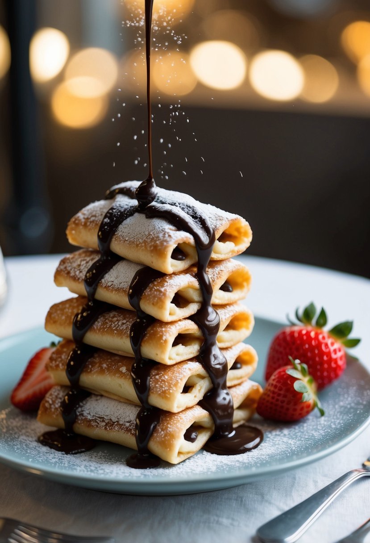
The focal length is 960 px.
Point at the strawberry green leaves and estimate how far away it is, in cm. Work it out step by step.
Pixel: (322, 322)
Edge pixels: (296, 309), (359, 341)
Size in pixels = sqrt((359 - 296)**2 + (341 - 309)**2) = 71 px
True size ~ 3.5 cm
Distance = focal length * true size / size in pixels = 960 * 3.5 / 71 = 47.3 cm
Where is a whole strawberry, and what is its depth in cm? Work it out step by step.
Pixel: (312, 346)
Edge pixels: (269, 349), (359, 341)
Size in pixels = sqrt((359 - 269)**2 + (349 - 341)**2) = 90 px
True size ~ 4.4 cm
Distance = focal length * true size / size in pixels = 960 * 4.4 / 90 = 46.9 cm
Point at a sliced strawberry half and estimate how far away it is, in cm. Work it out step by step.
Pixel: (33, 382)
Edge pixels: (22, 410), (48, 347)
Size in pixels = sqrt((48 - 22)**2 + (410 - 347)**2) = 68 px
True size ~ 3.1 cm
Distance = focal length * true size / size in pixels = 960 * 3.1 / 68 = 43.8 cm
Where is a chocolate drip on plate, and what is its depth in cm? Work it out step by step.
Pixel: (236, 441)
Edge pixels: (206, 450), (262, 434)
Size in pixels = sqrt((262 - 206)**2 + (450 - 434)**2) = 58 px
True size ~ 2.5 cm
Distance = focal length * true size / size in pixels = 960 * 2.5 / 58 = 41.4 cm
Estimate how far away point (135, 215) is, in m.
0.411
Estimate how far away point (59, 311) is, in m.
0.428
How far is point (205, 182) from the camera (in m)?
0.405
